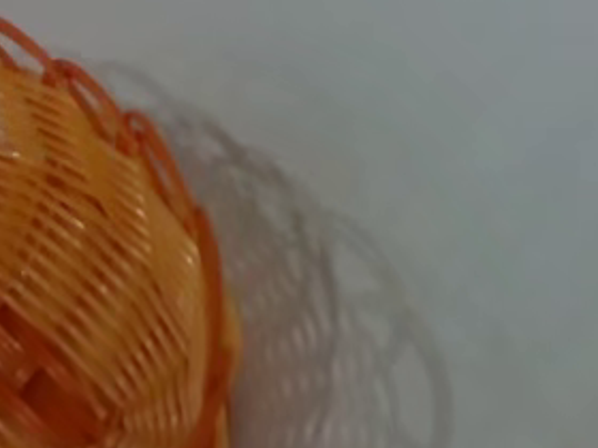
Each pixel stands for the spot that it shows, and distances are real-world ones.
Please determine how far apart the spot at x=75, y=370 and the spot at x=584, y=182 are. 4.7 in
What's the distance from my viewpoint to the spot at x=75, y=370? 11.5 in
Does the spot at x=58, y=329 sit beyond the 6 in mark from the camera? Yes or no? Yes
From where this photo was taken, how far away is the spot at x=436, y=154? 11.1 in
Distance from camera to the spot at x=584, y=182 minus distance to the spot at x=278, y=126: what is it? -1.6 in
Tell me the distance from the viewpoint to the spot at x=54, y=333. 11.9 in
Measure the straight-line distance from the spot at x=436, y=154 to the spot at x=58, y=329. 3.8 in
